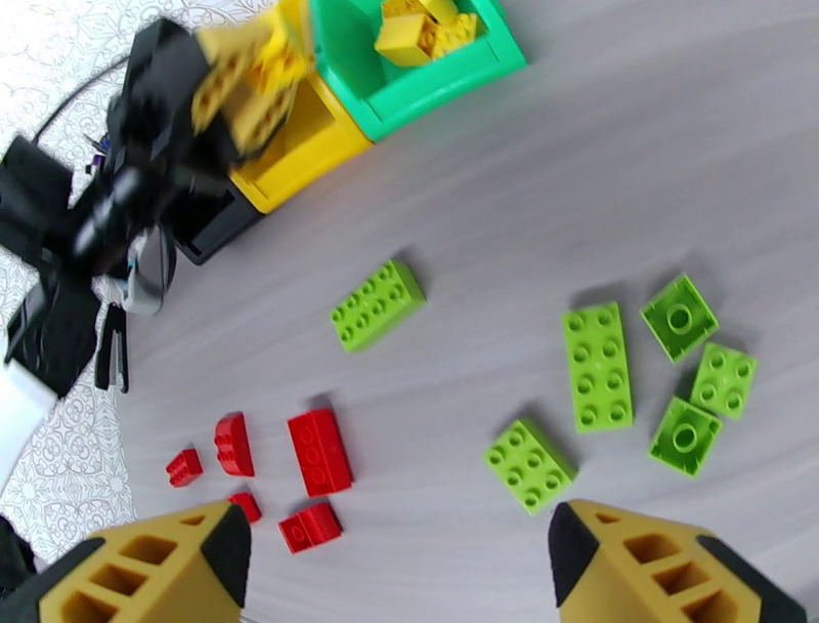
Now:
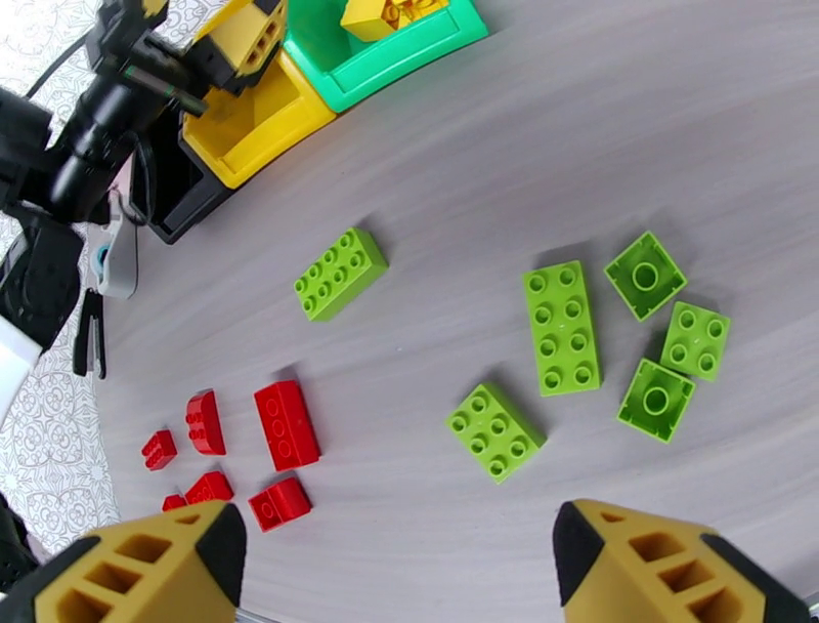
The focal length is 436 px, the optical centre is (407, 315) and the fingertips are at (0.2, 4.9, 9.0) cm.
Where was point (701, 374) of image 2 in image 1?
[728, 413]
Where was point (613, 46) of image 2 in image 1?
[651, 80]
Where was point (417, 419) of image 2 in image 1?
[452, 450]
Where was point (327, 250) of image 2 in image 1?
[364, 281]
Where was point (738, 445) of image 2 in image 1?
[758, 478]
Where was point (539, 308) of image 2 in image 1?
[577, 348]
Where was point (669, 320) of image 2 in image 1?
[699, 360]
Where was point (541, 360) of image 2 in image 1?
[577, 397]
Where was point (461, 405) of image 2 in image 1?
[498, 439]
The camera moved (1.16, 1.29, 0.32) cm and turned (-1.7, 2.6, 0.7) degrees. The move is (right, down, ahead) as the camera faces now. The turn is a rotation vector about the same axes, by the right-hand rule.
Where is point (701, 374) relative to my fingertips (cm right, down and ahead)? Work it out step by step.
In image 1: (728, 413)
Lens distortion: too large to triangulate
Estimated depth ≈ 16.2 cm
Right of the camera ≈ 13.6 cm
Down from the camera ≈ 2.7 cm
From the fingertips = (right, down, depth) − fingertips = (13.6, 2.7, 16.2) − (0.2, 4.9, 9.0) = (13.4, -2.2, 7.2) cm
Is that point where the fingertips would close? no
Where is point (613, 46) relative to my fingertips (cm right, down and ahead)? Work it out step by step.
In image 1: (651, 80)
Lens distortion: too large to triangulate
Estimated depth ≈ 19.7 cm
Right of the camera ≈ 12.5 cm
Down from the camera ≈ -16.2 cm
From the fingertips = (right, down, depth) − fingertips = (12.5, -16.2, 19.7) − (0.2, 4.9, 9.0) = (12.3, -21.1, 10.7) cm
Is that point where the fingertips would close? no
